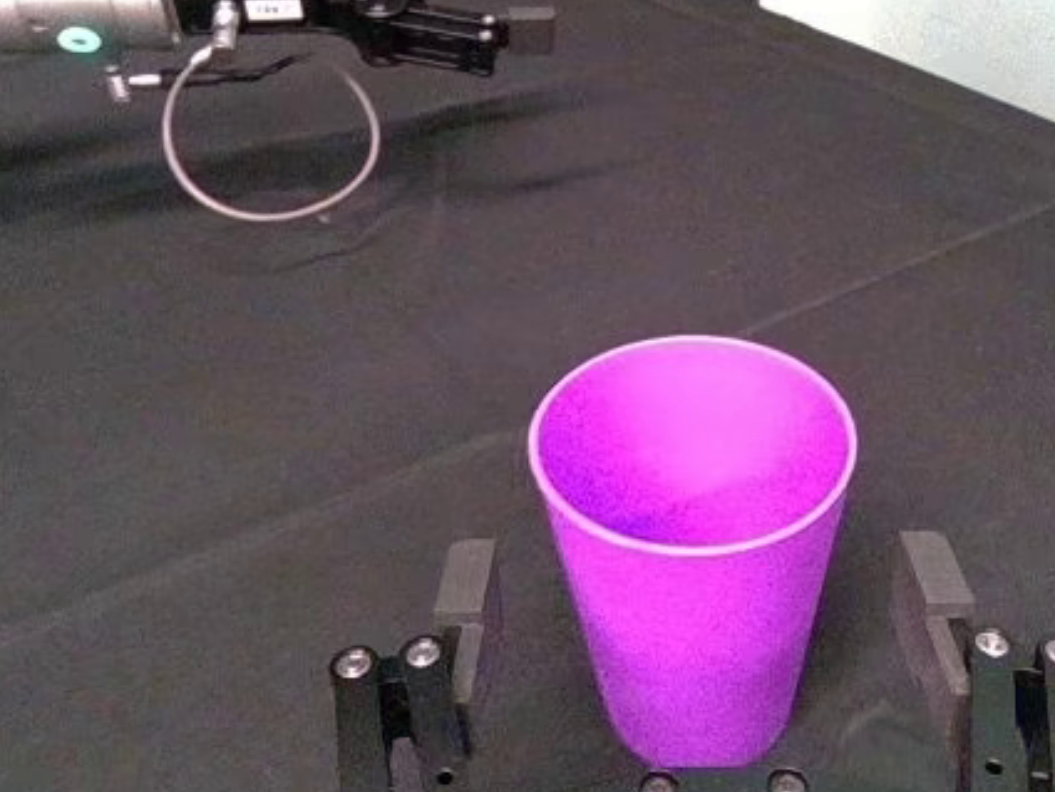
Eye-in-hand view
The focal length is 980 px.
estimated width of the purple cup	5.4 cm.
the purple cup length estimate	9.2 cm.
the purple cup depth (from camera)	23.1 cm.
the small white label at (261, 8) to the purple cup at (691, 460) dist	26.9 cm.
